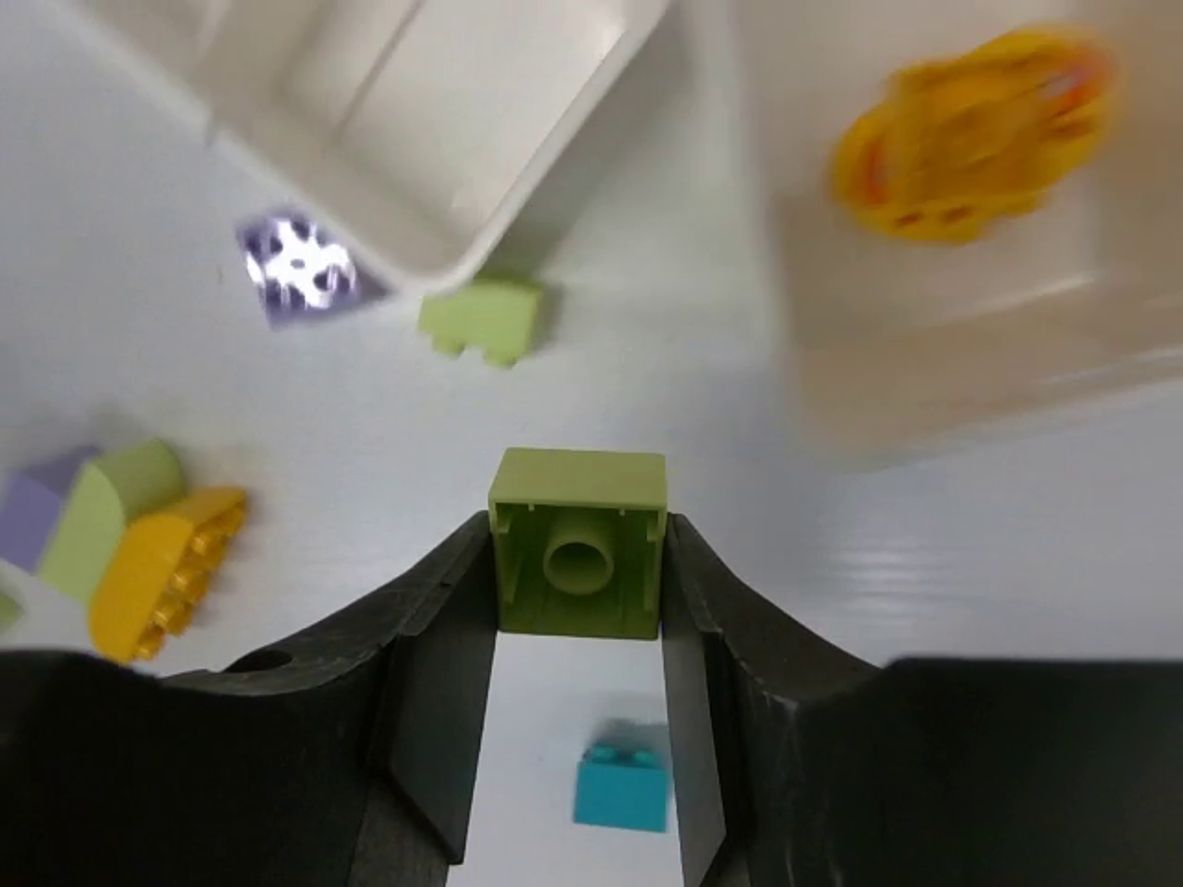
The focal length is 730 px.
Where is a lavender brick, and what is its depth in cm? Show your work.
Pixel: (39, 488)
Edges: (10, 482), (61, 509)
Size in the image = √((61 − 10)² + (509 − 482)²) = 58 px
Real size ≈ 1.7 cm
Distance = focal length × real size / size in the image = 730 × 1.7 / 58 = 21.4 cm
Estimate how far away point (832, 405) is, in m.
0.223
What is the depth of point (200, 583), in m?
0.247
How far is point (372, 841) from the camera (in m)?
0.071
